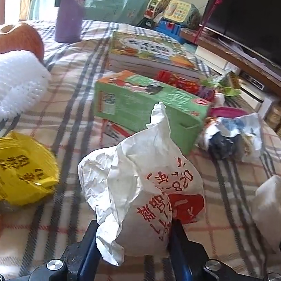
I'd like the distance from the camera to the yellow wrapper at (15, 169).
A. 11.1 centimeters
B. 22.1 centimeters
A
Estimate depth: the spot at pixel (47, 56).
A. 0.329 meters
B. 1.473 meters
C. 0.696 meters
A
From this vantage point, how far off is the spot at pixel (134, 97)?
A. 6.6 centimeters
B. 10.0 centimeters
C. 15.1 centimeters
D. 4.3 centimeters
C
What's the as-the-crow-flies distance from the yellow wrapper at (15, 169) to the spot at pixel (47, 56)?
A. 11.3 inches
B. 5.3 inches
A
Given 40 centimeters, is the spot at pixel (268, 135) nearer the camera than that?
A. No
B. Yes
B
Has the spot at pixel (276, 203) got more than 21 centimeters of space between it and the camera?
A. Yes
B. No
B
